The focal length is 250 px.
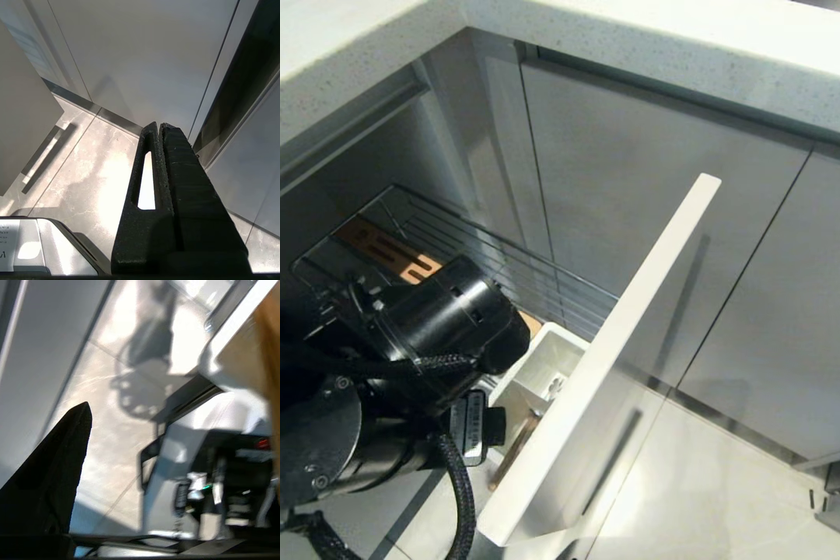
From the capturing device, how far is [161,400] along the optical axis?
842mm

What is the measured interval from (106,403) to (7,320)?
567mm

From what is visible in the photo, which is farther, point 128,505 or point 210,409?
point 128,505

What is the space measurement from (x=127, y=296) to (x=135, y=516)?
2.810 ft

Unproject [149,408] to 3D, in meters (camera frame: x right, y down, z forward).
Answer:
(0.034, -0.040, 0.865)

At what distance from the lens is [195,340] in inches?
29.56

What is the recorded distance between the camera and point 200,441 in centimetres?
61.1

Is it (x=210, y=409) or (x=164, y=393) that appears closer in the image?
(x=210, y=409)

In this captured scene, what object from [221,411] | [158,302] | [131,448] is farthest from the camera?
[131,448]

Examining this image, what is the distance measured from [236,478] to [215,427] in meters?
0.14

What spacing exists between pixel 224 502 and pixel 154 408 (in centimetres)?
37.9

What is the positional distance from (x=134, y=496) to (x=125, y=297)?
29.08 inches

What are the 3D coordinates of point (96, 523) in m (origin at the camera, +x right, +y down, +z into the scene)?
(-0.199, 0.478, 1.187)

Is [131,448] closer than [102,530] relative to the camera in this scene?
Yes

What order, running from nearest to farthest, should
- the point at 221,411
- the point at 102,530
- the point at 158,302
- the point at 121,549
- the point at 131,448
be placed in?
1. the point at 121,549
2. the point at 221,411
3. the point at 158,302
4. the point at 131,448
5. the point at 102,530

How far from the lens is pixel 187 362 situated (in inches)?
30.47

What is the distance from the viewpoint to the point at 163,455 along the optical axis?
2.109 feet

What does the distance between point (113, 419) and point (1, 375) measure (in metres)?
0.53

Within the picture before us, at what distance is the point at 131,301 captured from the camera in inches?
29.66

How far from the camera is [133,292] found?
2.430 feet

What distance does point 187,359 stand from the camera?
77.2cm

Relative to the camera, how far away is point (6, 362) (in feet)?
1.31

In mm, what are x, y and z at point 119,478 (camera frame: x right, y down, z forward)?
(-83, 235, 1035)
